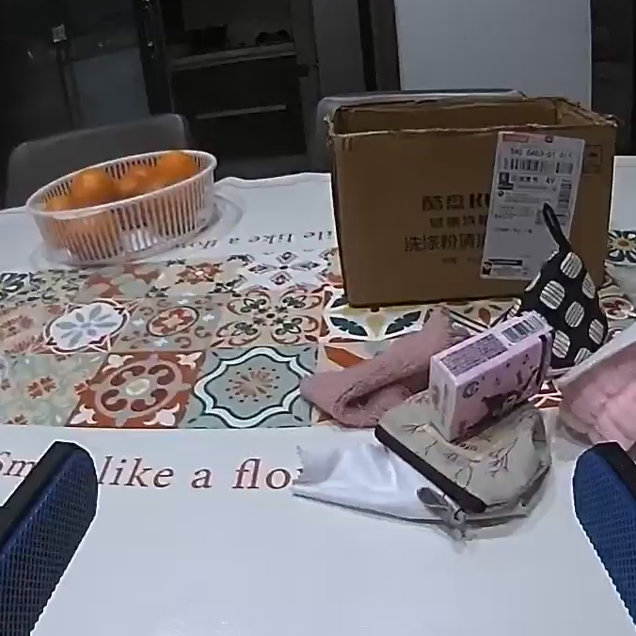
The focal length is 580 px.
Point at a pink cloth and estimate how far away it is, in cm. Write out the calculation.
Position in the image: (354, 396)
Opposite edges: (323, 410), (452, 342)
Span in the image = √((452 - 323)² + (410 - 342)²) = 146 px
True span ≈ 9.1 cm
Depth = focal length × true span / span in the image = 580 × 9.1 / 146 = 36.2 cm
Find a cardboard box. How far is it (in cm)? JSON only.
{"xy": [422, 209], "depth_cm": 45.1}
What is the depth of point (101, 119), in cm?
178.4
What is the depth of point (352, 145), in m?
0.43
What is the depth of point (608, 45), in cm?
325.1
